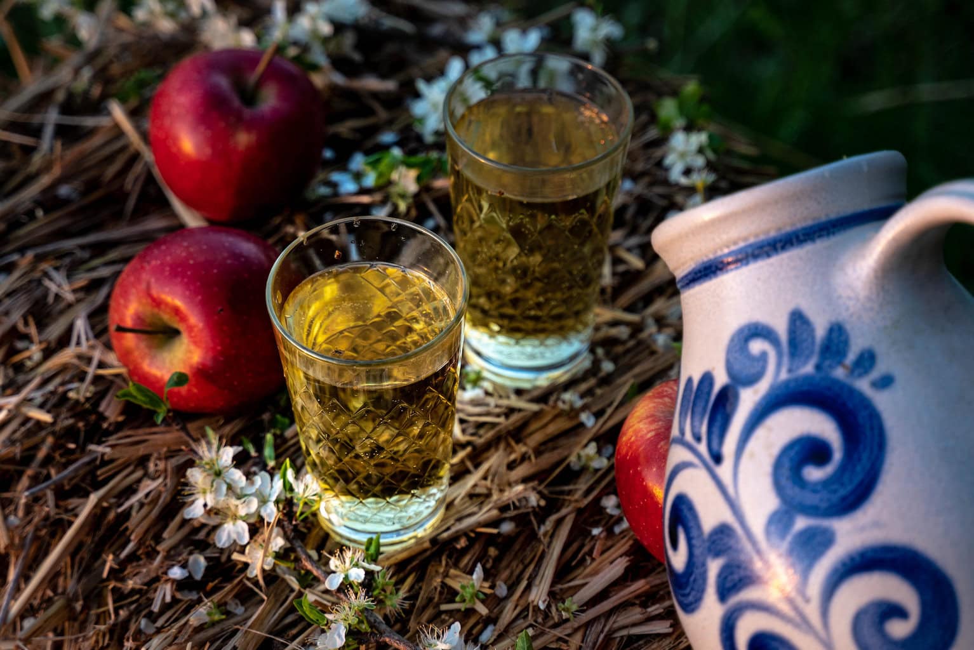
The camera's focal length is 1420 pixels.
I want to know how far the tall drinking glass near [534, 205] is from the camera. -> 58 cm.
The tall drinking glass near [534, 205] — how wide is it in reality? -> 7 cm.
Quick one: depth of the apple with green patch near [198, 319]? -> 59 cm.
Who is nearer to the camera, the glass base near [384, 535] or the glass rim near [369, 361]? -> The glass rim.
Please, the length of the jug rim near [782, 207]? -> 8 cm.
